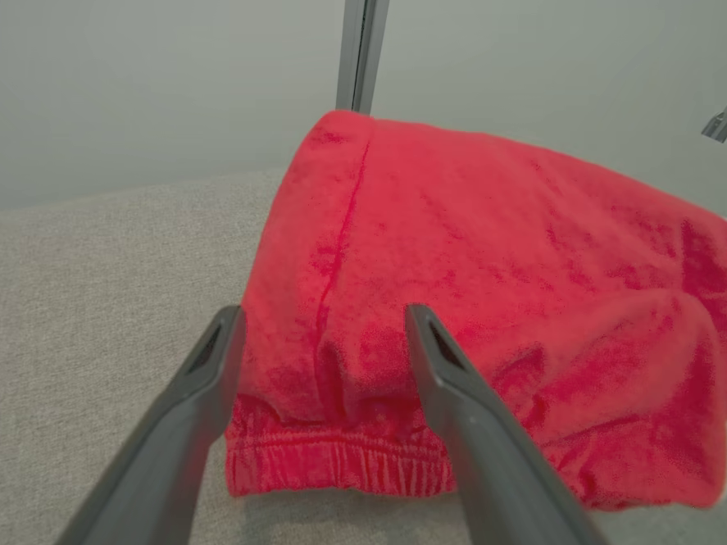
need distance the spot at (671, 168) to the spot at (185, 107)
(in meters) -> Best guess: 0.58 m.
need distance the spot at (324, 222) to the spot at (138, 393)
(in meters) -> Best guess: 0.13 m.
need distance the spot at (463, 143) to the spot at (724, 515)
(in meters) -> Best guess: 0.21 m.
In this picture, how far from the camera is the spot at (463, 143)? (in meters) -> Around 0.15 m.
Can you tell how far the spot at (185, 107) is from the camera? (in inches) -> Depth: 20 in.
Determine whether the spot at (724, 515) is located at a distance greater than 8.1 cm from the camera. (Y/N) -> Y
